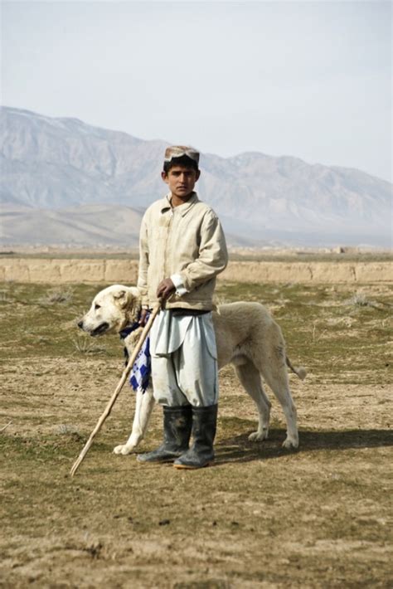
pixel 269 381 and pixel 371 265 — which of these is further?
pixel 371 265

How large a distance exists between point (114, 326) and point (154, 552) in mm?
2614

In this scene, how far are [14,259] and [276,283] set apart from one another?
47.4ft

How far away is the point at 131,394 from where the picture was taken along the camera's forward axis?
1027 cm

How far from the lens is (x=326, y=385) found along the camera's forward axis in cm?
1110

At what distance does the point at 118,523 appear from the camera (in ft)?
17.0

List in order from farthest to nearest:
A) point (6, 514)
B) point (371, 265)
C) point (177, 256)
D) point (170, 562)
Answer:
1. point (371, 265)
2. point (177, 256)
3. point (6, 514)
4. point (170, 562)

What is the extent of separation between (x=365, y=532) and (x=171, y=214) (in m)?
2.59

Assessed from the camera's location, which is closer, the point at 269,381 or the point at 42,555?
the point at 42,555

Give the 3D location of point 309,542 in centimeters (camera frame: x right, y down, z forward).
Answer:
(60, 132, 488)

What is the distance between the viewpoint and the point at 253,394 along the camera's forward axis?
306 inches

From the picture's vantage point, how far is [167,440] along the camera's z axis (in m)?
6.82

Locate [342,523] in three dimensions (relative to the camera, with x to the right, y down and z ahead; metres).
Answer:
(0.83, 1.30, 5.23)

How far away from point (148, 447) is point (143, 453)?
26cm

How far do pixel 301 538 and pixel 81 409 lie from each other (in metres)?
4.66

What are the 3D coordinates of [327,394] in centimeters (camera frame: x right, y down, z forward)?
(149, 113, 1041)

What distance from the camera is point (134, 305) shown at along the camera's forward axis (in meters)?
7.00

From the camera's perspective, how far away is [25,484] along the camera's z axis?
618cm

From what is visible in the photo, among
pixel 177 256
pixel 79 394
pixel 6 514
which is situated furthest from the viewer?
pixel 79 394

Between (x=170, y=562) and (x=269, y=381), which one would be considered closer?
(x=170, y=562)

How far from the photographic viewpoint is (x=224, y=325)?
7.09 m

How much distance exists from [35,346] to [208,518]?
9672mm

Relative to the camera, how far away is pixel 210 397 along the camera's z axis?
6488mm
